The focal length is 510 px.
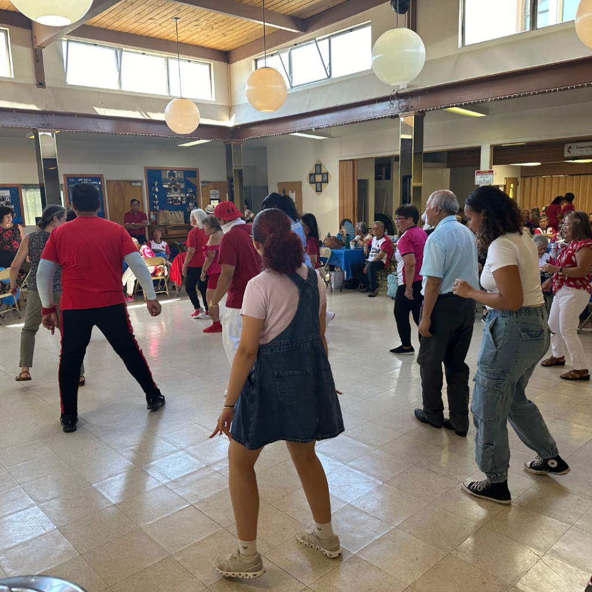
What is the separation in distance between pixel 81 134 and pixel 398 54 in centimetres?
832

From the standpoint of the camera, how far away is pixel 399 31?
16.7 ft

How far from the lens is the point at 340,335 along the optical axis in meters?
6.27

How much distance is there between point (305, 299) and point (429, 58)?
6.96m

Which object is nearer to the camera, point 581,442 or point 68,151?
point 581,442

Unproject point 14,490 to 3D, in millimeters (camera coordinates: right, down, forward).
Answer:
(-1559, 1076, 2846)

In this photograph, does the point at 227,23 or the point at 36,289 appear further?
the point at 227,23

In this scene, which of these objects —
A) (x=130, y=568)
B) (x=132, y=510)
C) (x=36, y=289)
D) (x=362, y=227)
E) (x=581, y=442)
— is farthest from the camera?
(x=362, y=227)

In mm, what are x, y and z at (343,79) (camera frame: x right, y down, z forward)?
(829, -3762, 8938)

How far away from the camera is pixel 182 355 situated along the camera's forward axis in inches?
217

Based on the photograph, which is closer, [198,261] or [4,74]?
[198,261]

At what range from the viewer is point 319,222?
13.5m

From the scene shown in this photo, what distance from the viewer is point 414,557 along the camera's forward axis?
2.21m

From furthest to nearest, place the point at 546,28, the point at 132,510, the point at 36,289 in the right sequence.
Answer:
the point at 546,28 > the point at 36,289 > the point at 132,510

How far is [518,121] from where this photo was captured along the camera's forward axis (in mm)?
9664

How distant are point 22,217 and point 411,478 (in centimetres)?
1085

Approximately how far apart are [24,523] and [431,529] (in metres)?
1.98

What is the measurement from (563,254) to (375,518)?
3.19 meters

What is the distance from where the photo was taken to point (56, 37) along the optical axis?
802cm

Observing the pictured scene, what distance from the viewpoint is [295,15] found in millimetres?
8898

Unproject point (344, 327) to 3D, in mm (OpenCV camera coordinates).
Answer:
(627, 409, 6680)

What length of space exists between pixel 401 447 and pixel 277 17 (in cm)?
788

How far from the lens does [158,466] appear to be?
10.1ft
